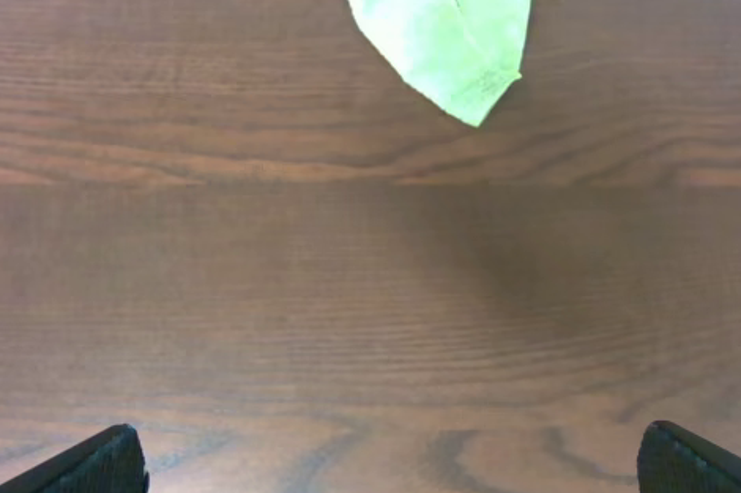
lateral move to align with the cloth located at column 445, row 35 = Right: 4.7 centimeters
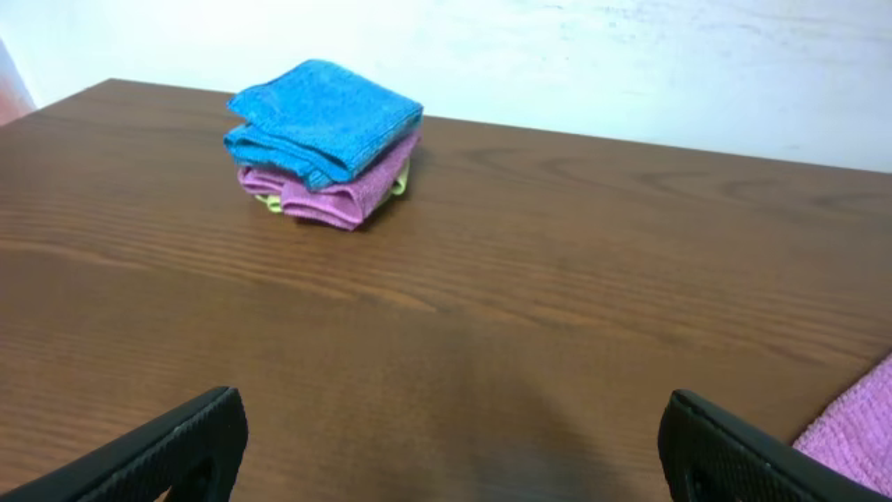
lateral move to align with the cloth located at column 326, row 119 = Left: 10.3 centimeters
